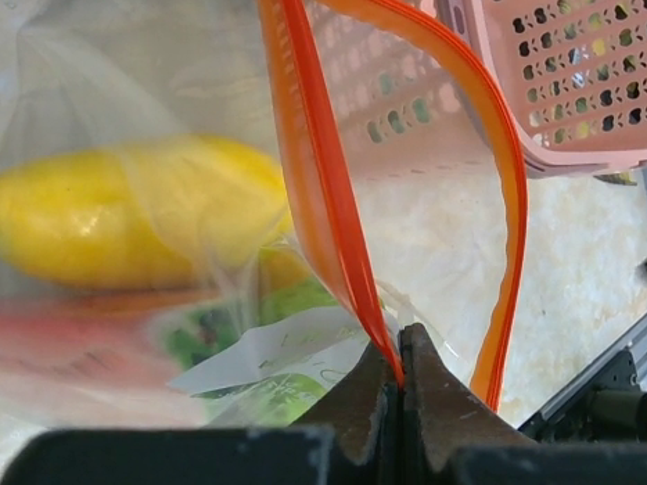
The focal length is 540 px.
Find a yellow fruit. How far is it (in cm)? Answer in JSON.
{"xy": [173, 211], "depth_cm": 28.7}
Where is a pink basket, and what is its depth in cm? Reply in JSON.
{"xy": [585, 22], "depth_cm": 46.8}
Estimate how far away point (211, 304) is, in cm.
29.1
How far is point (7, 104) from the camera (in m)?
0.267
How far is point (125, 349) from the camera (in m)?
0.271
